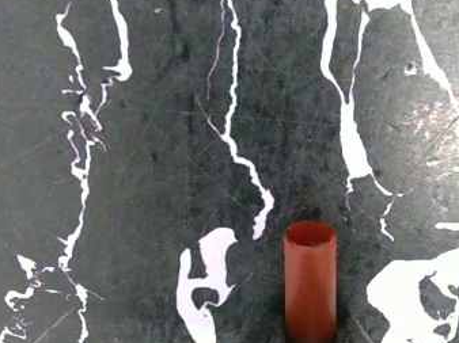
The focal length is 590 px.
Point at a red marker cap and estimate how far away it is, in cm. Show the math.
Position in the image: (310, 281)
Opposite edges: (284, 305), (336, 305)
Apparent size = 336 - 284 = 52 px
Real size: about 1.1 cm
Distance = focal length * real size / apparent size = 590 * 1.1 / 52 = 12.5 cm
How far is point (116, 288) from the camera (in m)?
0.141
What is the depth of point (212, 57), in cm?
11.0
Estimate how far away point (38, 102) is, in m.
0.114
